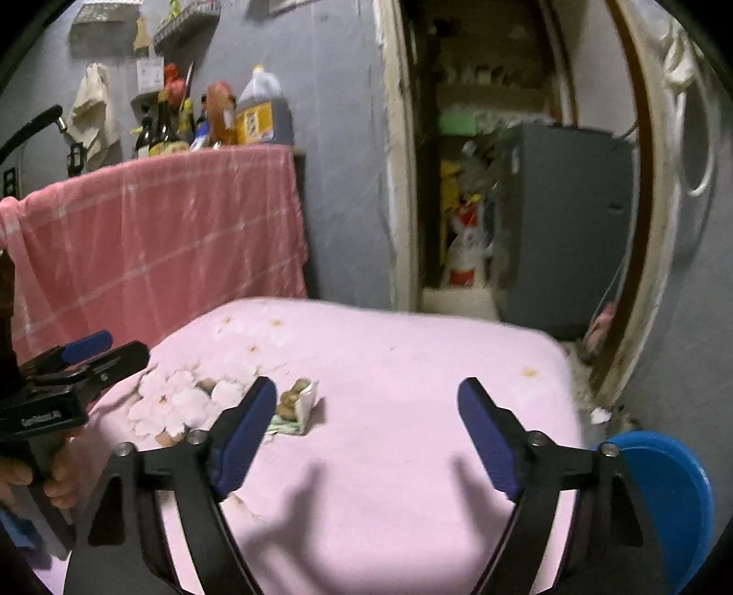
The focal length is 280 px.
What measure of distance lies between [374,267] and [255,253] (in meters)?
0.309

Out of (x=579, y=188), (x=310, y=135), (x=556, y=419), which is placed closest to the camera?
(x=556, y=419)

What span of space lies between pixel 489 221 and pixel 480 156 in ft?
1.222

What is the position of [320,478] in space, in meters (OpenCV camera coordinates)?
(-0.027, 0.106, 0.147)

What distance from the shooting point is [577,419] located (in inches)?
6.51

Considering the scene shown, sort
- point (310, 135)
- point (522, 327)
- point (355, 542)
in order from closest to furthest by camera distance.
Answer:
point (355, 542) → point (310, 135) → point (522, 327)

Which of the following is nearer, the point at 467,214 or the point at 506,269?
the point at 506,269

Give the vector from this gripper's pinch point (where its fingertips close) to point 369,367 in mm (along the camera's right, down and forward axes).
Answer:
(4, 20, 122)

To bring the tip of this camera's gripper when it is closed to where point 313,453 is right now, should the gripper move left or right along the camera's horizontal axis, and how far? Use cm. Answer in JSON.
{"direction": "left", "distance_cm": 3.5}

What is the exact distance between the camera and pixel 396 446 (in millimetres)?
171

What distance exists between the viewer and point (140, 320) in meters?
0.291

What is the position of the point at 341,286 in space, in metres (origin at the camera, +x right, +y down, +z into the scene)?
(-0.059, -0.049, 0.757)

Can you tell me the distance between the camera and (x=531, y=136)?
680 millimetres

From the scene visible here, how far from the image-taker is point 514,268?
95.9cm

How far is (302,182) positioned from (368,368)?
22.23 inches

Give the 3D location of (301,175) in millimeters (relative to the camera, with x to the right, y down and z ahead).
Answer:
(-156, -326, 641)

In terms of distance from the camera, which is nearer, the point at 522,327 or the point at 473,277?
the point at 522,327

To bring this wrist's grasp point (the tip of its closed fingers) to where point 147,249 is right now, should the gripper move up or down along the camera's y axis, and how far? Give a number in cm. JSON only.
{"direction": "up", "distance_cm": 11.1}

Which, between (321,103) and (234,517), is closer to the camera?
(234,517)

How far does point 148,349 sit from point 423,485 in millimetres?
189

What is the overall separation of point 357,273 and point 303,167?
31.1cm

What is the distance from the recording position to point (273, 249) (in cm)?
55.3

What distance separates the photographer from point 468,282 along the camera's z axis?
1.509 meters

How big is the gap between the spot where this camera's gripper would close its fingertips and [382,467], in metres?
0.071

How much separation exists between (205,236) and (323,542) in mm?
428

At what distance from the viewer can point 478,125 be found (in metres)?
1.321

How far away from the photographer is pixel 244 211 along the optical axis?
0.456 meters
